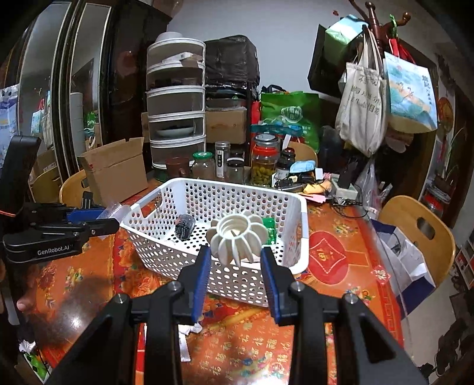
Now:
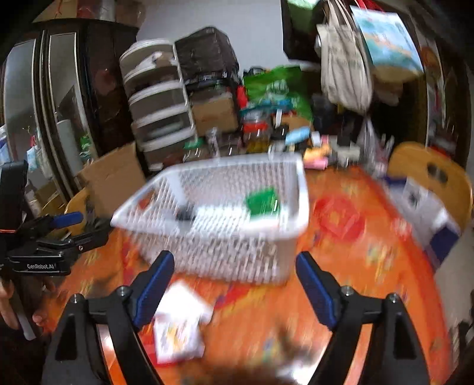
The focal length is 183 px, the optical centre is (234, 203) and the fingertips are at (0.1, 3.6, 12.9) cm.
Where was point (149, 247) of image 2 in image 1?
[146, 250]
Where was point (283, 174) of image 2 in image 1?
[285, 206]
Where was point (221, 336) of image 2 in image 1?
[207, 348]
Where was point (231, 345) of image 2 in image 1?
[215, 357]
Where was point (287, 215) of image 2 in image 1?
[282, 246]
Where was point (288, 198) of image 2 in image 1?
[285, 229]
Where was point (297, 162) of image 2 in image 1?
[302, 199]
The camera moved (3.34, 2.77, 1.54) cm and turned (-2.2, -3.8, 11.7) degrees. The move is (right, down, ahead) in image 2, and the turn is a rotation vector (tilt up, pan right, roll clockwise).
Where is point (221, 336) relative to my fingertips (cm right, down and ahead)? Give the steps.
Same point in image 1: (207, 348)
Lens distortion: too large to triangulate
Depth by eye ≈ 19.3 cm
Right of the camera ≈ -1.7 cm
Down from the camera ≈ 17.5 cm
Offset = (right, down, depth) - fingertips = (-1.7, 17.5, 19.3) - (0.1, 3.6, 12.9) = (-1.8, 13.9, 6.4) cm
Between the fingers? no
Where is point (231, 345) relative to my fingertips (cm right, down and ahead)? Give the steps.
Same point in image 1: (215, 357)
Lens distortion: too large to triangulate
Depth by eye ≈ 18.0 cm
Right of the camera ≈ -0.4 cm
Down from the camera ≈ 18.1 cm
Offset = (right, down, depth) - fingertips = (-0.4, 18.1, 18.0) - (0.1, 3.6, 12.9) = (-0.5, 14.5, 5.1) cm
Between the fingers? no
